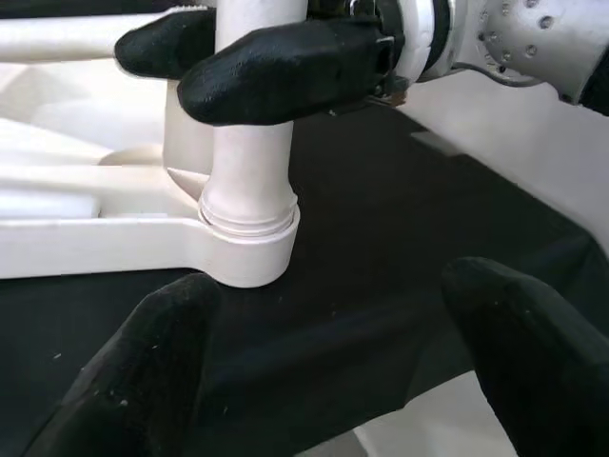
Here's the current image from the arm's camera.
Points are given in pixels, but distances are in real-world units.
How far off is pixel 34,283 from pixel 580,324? About 24.2 centimeters.
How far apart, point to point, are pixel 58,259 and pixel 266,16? About 16.0 centimeters.
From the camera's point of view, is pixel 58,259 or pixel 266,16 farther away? Pixel 58,259.
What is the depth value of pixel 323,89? About 13.0 centimeters.
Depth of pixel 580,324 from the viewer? About 6.6 centimeters.
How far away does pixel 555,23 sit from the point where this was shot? About 16.1 centimeters.
